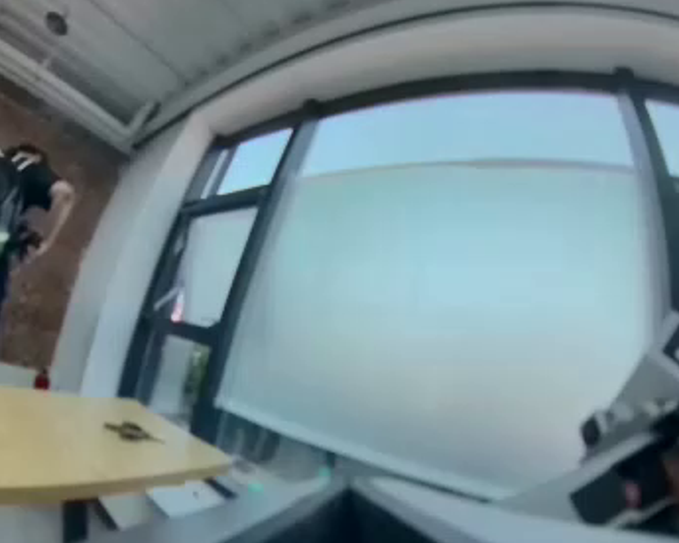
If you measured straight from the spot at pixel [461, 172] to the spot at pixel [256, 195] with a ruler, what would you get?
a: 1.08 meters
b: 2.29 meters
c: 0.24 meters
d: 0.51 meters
a
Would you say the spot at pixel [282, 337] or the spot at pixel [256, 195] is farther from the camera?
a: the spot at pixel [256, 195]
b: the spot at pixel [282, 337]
a
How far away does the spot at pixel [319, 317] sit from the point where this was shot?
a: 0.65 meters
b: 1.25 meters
b
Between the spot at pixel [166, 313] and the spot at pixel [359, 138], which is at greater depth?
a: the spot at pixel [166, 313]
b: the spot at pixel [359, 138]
a
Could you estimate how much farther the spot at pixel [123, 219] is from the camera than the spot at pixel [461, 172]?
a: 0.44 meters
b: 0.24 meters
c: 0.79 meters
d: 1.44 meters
c
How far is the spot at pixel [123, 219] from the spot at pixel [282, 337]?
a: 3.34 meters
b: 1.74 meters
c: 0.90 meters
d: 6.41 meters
b
